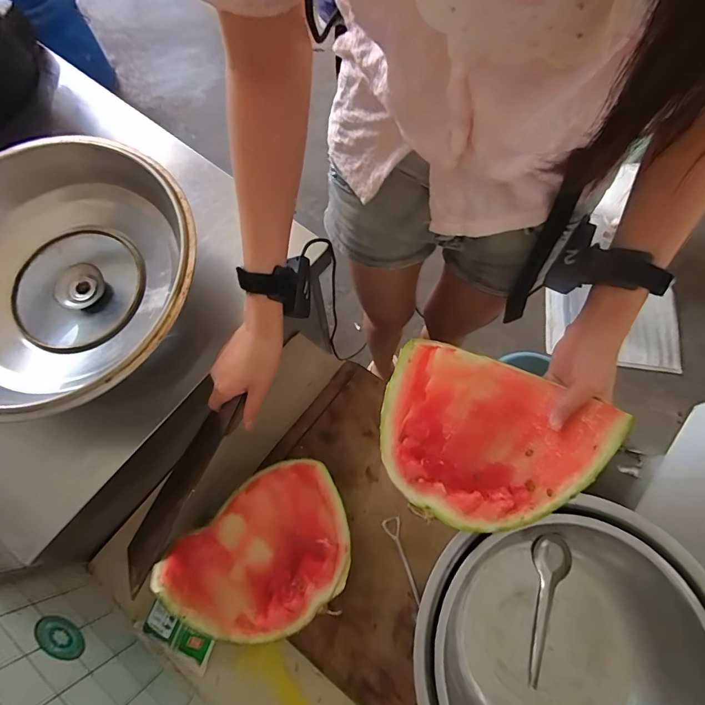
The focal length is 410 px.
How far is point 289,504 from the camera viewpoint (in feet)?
1.751

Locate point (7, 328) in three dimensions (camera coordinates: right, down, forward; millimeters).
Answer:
(-430, -29, 511)

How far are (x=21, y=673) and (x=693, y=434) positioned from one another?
1.198m

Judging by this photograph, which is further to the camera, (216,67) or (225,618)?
(216,67)

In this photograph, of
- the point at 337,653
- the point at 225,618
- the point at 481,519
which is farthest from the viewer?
the point at 337,653

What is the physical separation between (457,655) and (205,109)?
6.413 ft

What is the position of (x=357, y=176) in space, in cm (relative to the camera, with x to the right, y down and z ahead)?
(0.5, -19.8, 46.2)

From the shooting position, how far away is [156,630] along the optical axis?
51.7 centimetres

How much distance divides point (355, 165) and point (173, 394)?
39.2cm

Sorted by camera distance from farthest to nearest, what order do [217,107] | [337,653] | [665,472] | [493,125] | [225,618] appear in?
[217,107]
[665,472]
[337,653]
[225,618]
[493,125]

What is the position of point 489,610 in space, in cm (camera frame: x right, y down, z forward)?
(17.1, 32.2, 51.2)

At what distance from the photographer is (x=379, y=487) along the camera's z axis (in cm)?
57.0

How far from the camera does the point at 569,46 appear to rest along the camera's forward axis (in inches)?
7.52

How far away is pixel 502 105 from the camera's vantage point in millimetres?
216

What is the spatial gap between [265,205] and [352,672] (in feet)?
1.777

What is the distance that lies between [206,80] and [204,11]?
1.155 feet

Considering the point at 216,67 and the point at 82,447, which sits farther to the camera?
the point at 216,67

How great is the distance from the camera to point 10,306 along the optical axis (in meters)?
0.523

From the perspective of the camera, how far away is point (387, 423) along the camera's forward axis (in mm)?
382

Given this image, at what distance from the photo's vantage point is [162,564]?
0.418m

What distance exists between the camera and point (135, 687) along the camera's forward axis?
45.6 cm

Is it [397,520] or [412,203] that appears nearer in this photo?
[412,203]

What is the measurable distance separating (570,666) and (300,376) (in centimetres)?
50.0
